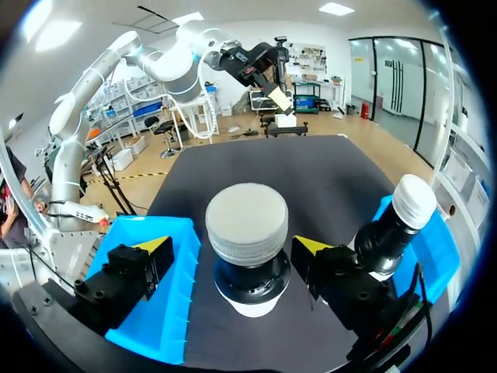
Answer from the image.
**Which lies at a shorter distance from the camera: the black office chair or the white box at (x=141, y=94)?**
black office chair

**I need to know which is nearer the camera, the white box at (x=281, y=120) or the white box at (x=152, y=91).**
white box at (x=281, y=120)

